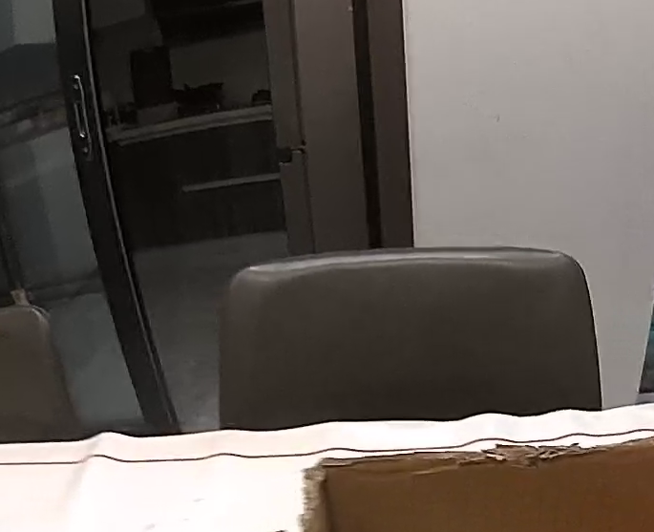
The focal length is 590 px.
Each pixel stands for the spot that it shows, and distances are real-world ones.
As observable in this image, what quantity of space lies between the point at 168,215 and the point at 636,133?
8.765ft

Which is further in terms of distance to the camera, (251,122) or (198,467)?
(251,122)

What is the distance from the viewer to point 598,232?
1.228 m

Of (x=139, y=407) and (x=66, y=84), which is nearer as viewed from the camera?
(x=66, y=84)

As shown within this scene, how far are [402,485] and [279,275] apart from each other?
364 millimetres

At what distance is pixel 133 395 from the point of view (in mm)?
1644

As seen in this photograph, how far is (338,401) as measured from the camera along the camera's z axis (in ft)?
1.804

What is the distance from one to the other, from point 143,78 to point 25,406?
3.232 meters

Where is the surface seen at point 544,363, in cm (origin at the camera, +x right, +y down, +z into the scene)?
(20.7, 8.9, 52.8)

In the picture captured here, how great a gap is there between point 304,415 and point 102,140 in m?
1.072

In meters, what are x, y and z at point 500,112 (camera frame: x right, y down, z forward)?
(0.345, -0.333, 1.163)

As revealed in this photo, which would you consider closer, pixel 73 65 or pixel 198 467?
pixel 198 467

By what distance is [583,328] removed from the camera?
0.525m

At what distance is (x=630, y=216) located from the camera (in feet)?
3.961

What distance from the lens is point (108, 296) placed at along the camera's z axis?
58.51 inches

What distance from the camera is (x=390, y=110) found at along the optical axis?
1.187m

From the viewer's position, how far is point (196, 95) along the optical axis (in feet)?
11.141

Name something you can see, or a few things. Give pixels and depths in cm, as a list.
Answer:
- open cardboard box (560, 457): 21.1 cm
